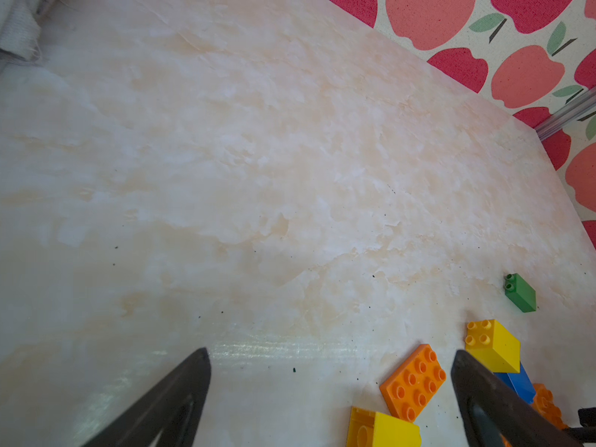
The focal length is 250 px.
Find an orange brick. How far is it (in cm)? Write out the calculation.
Location: (411, 387)
Edges: (398, 368), (430, 399)
Apparent size = √((430 − 398)² + (399 − 368)²) = 45 px
True size ≈ 3.8 cm
Distance from the camera = focal length × true size ÷ apparent size = 250 × 3.8 ÷ 45 = 21.1 cm
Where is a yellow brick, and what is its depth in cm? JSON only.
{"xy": [493, 345], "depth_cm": 24.5}
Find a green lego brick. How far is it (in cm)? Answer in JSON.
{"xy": [520, 292], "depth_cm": 33.2}
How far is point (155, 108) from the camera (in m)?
0.213
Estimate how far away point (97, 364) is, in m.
0.138
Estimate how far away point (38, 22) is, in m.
0.192
